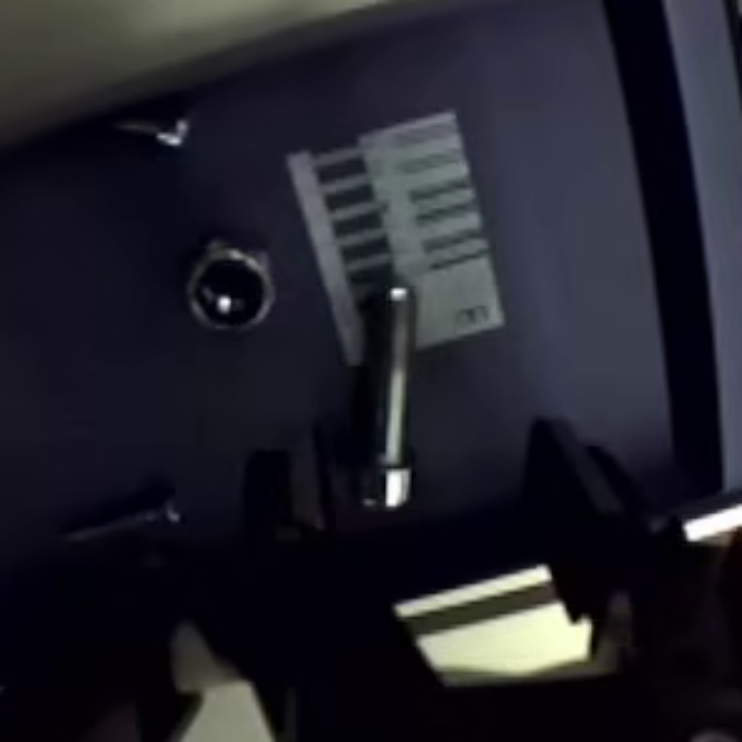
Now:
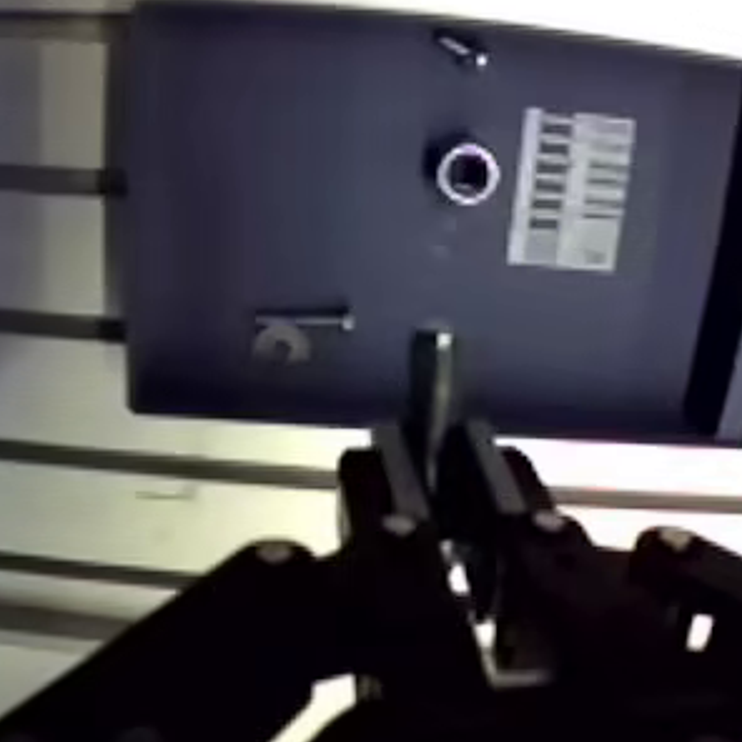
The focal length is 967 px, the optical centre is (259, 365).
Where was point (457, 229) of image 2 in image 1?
[258, 352]
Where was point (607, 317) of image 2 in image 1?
[521, 380]
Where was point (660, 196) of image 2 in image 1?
[532, 199]
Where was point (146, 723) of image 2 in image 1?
on the gripper
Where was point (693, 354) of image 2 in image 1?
[663, 380]
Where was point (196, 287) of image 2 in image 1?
out of view
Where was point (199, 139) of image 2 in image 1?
out of view
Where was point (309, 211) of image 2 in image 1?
[69, 396]
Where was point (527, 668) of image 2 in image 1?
on the gripper
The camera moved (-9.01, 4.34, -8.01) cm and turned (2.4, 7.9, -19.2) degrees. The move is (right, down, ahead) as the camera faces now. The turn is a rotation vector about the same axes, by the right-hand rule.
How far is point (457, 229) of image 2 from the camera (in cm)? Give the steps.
Same point in image 1: (258, 352)
Lens distortion: small
With the camera's turn undone = (258, 352) rotated by (-2.4, -7.9, 19.2) degrees = (124, 370)
Parallax in x = 124 - 457 = -333 px
Pixels from centre = 124 - 259 = -135 px
Depth = (focal length × move right - pixels from centre × move ahead) / parallax = (967 × (-9.01) - (-135) × (-8.01)) / (-333) = (-8712.67 - 1081.35) / (-333) = -9794.02 / (-333) = 29.4 cm
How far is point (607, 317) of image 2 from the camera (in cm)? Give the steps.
Same point in image 1: (521, 380)
Lens distortion: too large to triangulate
Depth by eye ≈ 30.3 cm
